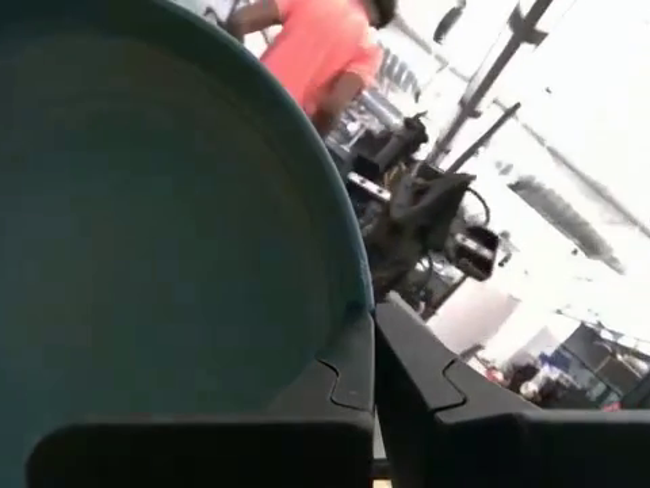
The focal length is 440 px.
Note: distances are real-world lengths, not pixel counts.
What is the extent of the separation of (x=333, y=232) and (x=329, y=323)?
27 mm

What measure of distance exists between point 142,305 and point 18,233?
0.153 feet

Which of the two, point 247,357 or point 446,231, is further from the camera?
point 446,231

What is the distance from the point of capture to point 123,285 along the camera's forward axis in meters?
0.14

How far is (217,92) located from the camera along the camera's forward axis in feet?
0.41

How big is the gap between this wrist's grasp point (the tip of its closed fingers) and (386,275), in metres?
0.42

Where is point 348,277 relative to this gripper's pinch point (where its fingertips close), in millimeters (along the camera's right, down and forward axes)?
(-5, -11, 9)

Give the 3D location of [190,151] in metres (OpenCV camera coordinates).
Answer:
(-0.041, -0.028, 0.133)

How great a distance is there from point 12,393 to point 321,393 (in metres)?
0.13

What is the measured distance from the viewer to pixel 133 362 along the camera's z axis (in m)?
0.14

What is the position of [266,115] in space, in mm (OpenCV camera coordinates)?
(-16, -35, 122)

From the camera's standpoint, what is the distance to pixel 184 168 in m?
0.13

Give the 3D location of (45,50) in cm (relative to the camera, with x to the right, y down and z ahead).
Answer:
(-8.2, -5.6, 12.8)

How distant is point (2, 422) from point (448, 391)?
0.15 meters

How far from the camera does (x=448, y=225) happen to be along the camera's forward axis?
1.384ft

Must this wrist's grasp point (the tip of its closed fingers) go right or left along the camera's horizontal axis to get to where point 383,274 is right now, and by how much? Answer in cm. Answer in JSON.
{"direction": "right", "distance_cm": 5.9}

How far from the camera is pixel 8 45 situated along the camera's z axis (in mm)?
127

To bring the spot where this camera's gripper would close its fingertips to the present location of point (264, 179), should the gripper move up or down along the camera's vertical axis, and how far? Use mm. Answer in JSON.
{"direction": "up", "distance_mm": 39}

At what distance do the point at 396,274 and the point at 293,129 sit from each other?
0.42 m

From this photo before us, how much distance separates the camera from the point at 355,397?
61 mm

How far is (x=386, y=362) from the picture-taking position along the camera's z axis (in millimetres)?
82

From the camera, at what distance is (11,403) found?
0.14m

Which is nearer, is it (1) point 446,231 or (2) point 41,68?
(2) point 41,68

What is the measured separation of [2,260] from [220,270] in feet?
0.24
